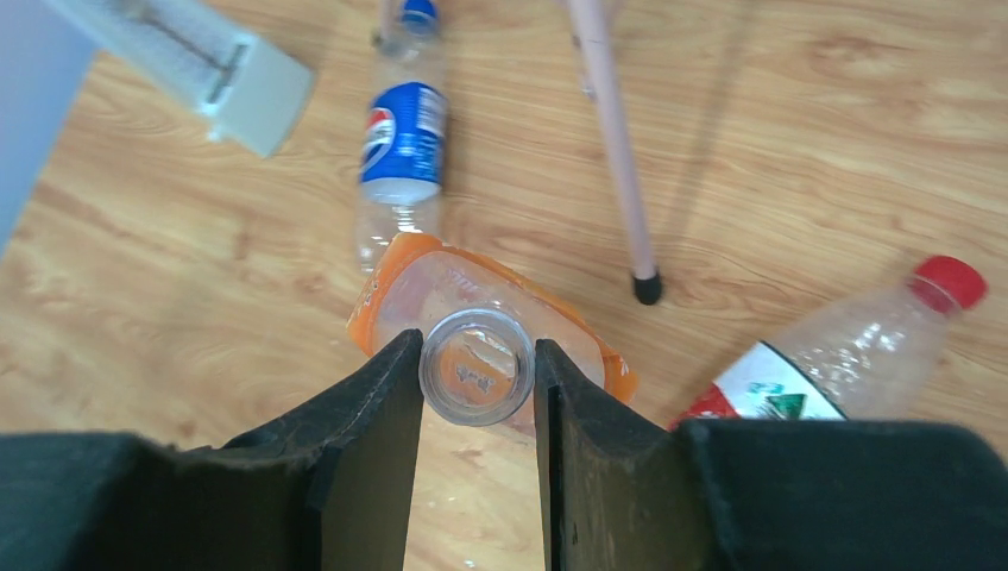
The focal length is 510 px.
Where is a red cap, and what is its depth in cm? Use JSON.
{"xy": [943, 270], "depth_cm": 26.5}
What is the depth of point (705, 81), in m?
0.364
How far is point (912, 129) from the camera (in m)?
0.319
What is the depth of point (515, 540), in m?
0.341
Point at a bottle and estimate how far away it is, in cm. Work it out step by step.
Location: (401, 163)
Edge pixels: (366, 134), (443, 138)
Span in the image = √((443 − 366)² + (138 − 134)²) = 77 px
Actual span ≈ 6.0 cm
Distance from the camera = focal length × actual span / span in the image = 510 × 6.0 / 77 = 39.7 cm
